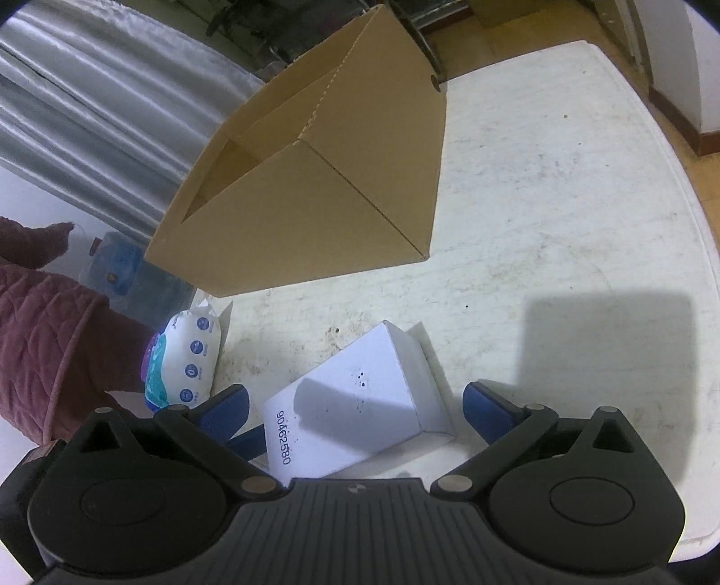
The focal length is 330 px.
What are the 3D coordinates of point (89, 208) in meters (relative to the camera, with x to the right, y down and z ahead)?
(-0.884, -0.317, 0.799)

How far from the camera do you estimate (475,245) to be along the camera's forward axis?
0.609ft

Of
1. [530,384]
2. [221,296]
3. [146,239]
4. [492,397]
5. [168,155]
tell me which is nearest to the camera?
[492,397]

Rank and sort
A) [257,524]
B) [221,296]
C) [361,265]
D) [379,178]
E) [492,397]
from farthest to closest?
[221,296] → [361,265] → [379,178] → [492,397] → [257,524]

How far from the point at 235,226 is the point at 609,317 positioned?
0.737 ft

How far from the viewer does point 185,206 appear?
0.360 meters

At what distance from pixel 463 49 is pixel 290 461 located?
1917 millimetres

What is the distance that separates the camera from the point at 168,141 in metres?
0.602

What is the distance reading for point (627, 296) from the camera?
0.383ft

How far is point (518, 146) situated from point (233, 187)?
0.609ft

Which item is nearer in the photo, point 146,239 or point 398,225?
point 398,225

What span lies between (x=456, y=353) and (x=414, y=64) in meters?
0.237

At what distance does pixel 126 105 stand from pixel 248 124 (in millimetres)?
441

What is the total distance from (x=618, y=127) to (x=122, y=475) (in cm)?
27.6

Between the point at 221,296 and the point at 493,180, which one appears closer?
the point at 493,180

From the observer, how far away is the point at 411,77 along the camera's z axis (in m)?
0.218

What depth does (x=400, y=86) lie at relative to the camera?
0.202m

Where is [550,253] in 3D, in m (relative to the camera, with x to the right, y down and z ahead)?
(0.097, -0.026, 0.152)

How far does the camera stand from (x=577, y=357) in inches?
4.87

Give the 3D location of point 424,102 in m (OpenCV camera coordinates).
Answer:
(0.051, -0.161, 0.230)

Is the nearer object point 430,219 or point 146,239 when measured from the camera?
point 430,219

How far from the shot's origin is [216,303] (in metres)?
0.389

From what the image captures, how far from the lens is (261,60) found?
1.192 m
